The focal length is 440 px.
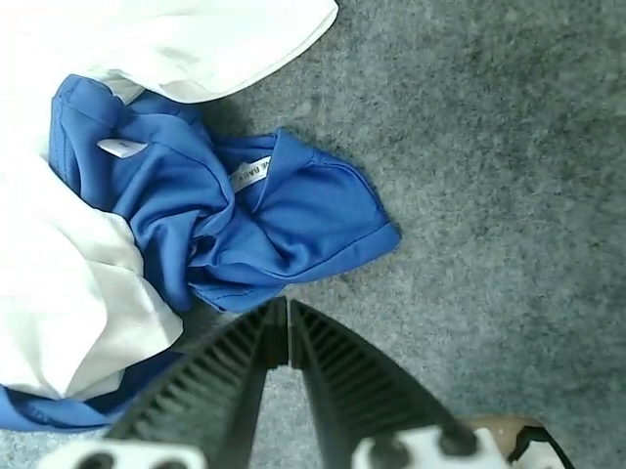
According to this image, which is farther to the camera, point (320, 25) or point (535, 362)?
point (535, 362)

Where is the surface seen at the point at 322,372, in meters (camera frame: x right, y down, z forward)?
(0.002, 0.031, 0.100)

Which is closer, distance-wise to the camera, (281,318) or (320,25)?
(281,318)

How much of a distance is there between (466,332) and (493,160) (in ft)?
0.300

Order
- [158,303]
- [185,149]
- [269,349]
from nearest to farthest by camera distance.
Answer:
[269,349], [185,149], [158,303]

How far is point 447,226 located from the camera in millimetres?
230

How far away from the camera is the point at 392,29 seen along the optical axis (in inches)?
8.55

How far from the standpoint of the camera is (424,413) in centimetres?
8.5

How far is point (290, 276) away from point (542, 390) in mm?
149

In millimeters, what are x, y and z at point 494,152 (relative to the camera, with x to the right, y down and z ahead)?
(91, -41, 221)

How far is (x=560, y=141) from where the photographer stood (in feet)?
0.709

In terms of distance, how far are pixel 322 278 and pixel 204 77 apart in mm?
119

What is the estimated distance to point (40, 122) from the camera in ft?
0.656

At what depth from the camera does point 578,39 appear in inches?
8.17

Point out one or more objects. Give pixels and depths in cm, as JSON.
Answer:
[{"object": "blue shirt", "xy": [265, 205], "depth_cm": 22.8}, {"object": "white shirt", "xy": [187, 40], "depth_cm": 21.1}]

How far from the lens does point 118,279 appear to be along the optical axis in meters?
0.206

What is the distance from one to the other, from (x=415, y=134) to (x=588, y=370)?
0.154 meters

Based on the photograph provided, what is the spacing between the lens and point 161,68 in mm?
195
